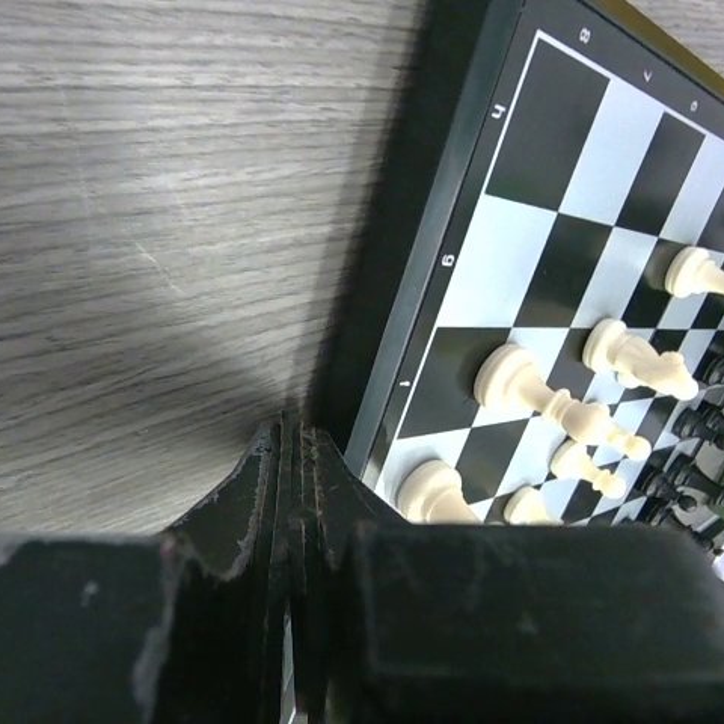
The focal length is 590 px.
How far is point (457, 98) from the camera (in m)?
0.122
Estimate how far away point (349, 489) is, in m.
0.097
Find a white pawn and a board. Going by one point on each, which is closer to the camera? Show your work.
White pawn: pixel (617, 350), depth ≈ 20.1 cm
Board: pixel (598, 162), depth ≈ 15.5 cm
Compare the depths: 15.5 < 20.1
Answer: board
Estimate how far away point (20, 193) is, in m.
0.094
